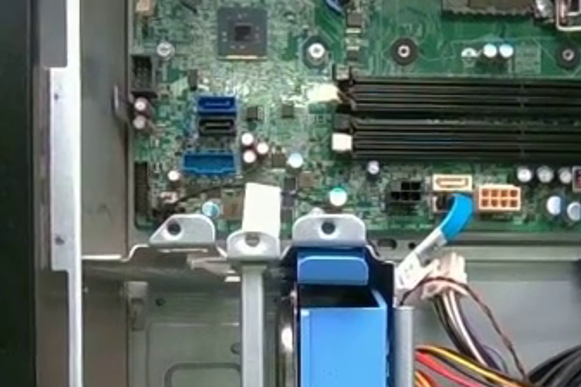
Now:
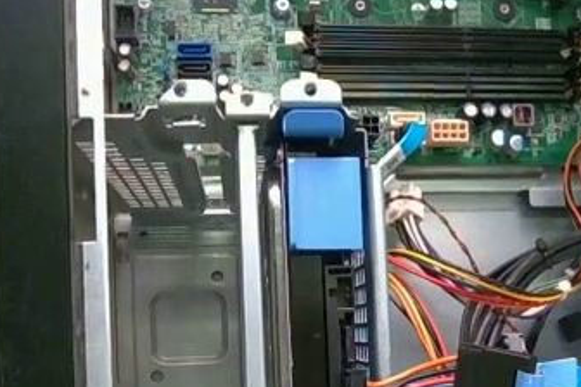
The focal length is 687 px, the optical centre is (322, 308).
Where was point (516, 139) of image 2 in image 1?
[574, 206]
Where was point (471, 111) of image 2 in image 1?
[524, 176]
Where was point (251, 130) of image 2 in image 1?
[258, 270]
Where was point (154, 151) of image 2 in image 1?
[153, 268]
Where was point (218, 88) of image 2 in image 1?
[242, 148]
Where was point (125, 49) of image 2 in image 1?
[141, 104]
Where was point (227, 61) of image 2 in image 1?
[253, 114]
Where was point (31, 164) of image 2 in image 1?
out of view
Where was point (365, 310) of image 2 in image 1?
out of view
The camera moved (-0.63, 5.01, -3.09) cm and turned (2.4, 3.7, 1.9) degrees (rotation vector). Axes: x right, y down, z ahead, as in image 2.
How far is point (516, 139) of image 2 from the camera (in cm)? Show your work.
Match in image 1: (574, 206)
Lens distortion: small
Corrected for the turn = (574, 206) rotated by (-2.4, -3.7, -1.9) degrees = (521, 230)
Disparity in y = 230 - 139 = 91 px
Pixels from centre = 230 - 308 = -78 px
Depth = (focal length * move down - pixels from centre * move ahead) / disparity = (687 * 5.01 - (-78) * (-3.09)) / 91 = (3441.87 - 241.02) / 91 = 3200.85 / 91 = 35.2 cm
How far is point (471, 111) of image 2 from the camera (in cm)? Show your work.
Match in image 1: (524, 176)
Lens distortion: small
Corrected for the turn = (524, 176) rotated by (-2.4, -3.7, -1.9) degrees = (471, 202)
Disparity in y = 202 - 111 = 91 px
Pixels from centre = 202 - 308 = -106 px
Depth = (focal length * move down - pixels from centre * move ahead) / disparity = (687 * 5.01 - (-106) * (-3.09)) / 91 = (3441.87 - 327.54) / 91 = 3114.33 / 91 = 34.2 cm
